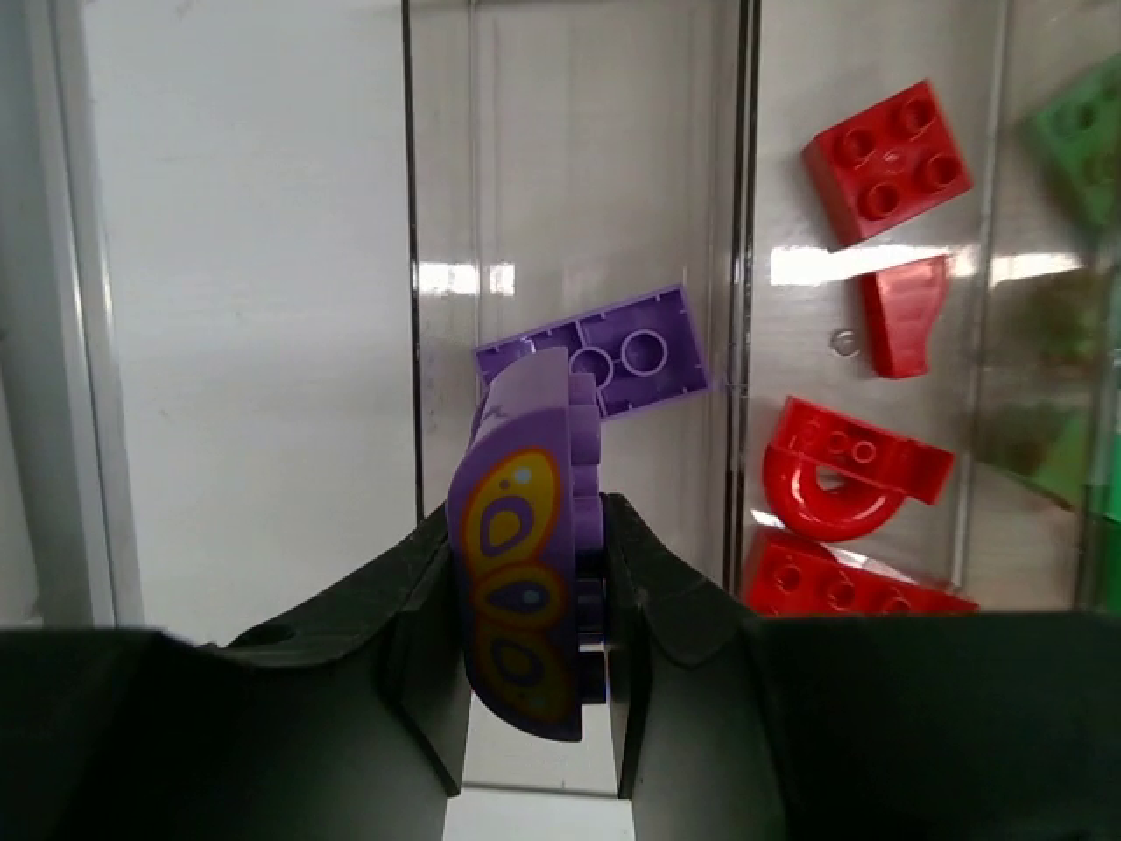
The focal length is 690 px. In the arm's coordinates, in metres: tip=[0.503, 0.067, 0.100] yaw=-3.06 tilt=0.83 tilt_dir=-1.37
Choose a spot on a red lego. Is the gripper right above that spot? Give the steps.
Red lego: at (888, 165)
Spot straight below the gripper: (538, 504)
Offset right in the image: about 0.086 m
Offset up in the image: about 0.084 m
Image right, in the arm's axes = (cos(yaw), sin(yaw)) = (cos(-3.06), sin(-3.06)) = (-0.997, -0.082)
Image up, in the arm's axes = (-sin(yaw), cos(yaw)) = (0.082, -0.997)
Move = offset right * image right + offset up * image up = 0.086 * (-0.997, -0.082) + 0.084 * (0.082, -0.997) = (-0.079, -0.091) m
Goal = tip + move = (0.503, 0.067) + (-0.079, -0.091) = (0.424, -0.024) m
Length of the move = sqrt((-0.079)^2 + (-0.091)^2) = 0.121 m
Lined up (within 0.02 m)? 0.121 >= 0.02, so no
